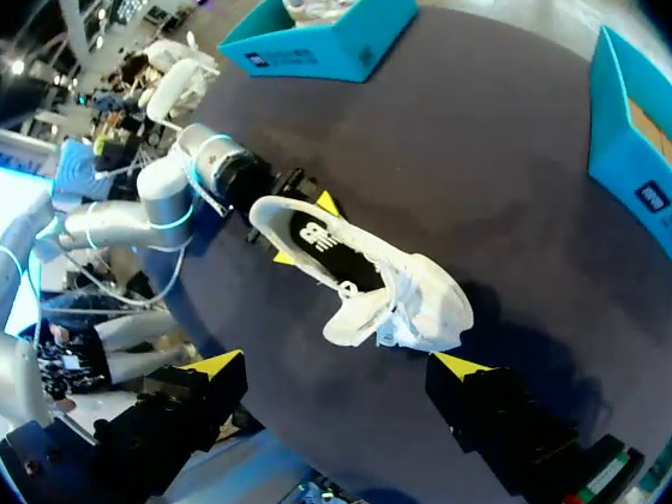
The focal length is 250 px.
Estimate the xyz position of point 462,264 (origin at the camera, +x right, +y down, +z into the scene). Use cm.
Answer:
(16.1, 1.5, 29.3)

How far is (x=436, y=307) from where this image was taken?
23.8 centimetres

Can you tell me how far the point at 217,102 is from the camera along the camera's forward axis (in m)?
0.590

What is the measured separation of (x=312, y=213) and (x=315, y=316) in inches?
6.25

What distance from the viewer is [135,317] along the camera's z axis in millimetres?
1276

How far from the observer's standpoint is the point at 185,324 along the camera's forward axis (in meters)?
0.498

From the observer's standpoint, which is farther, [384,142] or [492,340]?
[384,142]

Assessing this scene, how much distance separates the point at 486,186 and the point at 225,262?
467 millimetres

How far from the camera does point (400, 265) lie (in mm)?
249

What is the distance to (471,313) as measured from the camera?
0.242m

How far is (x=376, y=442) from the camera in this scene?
298 mm

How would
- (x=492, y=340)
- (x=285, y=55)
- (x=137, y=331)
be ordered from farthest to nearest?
(x=137, y=331), (x=285, y=55), (x=492, y=340)

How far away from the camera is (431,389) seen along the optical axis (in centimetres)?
10.5

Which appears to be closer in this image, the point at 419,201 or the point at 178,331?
the point at 419,201

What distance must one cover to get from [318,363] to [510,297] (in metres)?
0.287

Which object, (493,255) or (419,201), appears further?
(419,201)

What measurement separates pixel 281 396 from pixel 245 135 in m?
0.535

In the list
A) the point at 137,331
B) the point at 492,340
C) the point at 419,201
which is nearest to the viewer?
the point at 492,340

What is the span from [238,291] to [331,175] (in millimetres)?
263

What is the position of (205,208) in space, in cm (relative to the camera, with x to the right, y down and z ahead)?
(-29.5, -10.2, 51.5)

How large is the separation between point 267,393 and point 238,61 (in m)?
0.747

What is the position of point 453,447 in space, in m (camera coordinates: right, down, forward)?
(0.168, 0.277, 0.251)

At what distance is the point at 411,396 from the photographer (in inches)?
11.52
